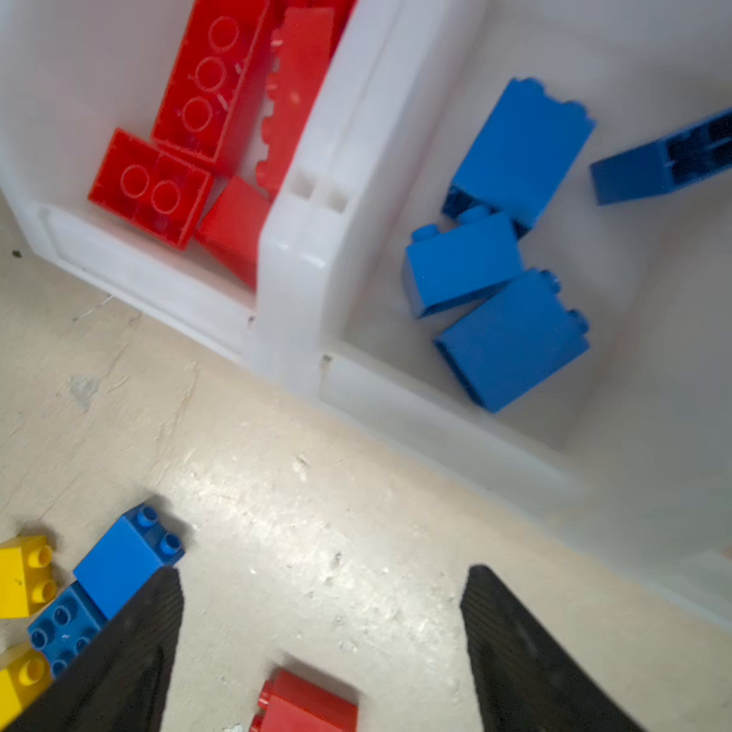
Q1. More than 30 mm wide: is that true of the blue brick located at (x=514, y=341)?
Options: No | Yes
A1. Yes

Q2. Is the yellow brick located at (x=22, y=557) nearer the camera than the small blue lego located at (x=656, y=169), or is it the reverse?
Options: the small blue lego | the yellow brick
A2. the small blue lego

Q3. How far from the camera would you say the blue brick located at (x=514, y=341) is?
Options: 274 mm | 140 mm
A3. 140 mm

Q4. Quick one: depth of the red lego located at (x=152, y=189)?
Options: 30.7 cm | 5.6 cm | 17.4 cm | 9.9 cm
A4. 17.4 cm

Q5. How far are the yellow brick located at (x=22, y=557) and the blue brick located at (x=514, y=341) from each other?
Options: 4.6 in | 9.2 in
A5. 9.2 in

